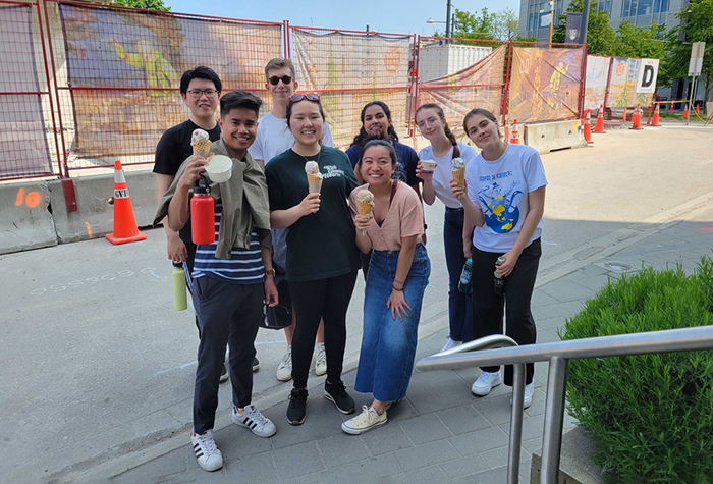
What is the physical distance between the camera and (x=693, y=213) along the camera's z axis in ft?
27.8

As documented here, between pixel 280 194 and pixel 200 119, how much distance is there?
74 cm

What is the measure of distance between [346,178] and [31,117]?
5.74m

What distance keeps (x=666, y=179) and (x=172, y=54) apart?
9.82m

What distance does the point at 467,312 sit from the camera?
13.0 ft

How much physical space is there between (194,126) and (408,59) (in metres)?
9.26

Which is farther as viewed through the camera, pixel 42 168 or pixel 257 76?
pixel 257 76

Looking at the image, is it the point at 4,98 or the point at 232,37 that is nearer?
the point at 4,98

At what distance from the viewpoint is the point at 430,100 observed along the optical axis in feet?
40.8

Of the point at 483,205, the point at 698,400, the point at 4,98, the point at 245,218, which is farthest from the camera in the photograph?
the point at 4,98

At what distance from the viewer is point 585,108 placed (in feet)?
61.1

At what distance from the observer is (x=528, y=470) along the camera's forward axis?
2850 millimetres

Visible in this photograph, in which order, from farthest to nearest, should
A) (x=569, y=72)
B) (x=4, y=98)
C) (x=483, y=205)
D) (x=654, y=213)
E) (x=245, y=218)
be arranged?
(x=569, y=72), (x=654, y=213), (x=4, y=98), (x=483, y=205), (x=245, y=218)

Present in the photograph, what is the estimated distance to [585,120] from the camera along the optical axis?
1723cm

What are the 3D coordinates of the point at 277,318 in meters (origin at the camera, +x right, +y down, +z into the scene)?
(-0.55, 0.54, 3.71)

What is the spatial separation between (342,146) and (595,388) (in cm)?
895

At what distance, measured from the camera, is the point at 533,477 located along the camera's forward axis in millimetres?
2184

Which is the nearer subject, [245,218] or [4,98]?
[245,218]

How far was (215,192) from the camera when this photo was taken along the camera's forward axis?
2738mm

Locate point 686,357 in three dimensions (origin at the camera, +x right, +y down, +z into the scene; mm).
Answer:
(1169, 409, 1882)

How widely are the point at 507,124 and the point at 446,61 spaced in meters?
2.93

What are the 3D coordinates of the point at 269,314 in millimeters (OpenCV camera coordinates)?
(-608, 505, 3699)

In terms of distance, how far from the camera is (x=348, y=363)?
4117 millimetres
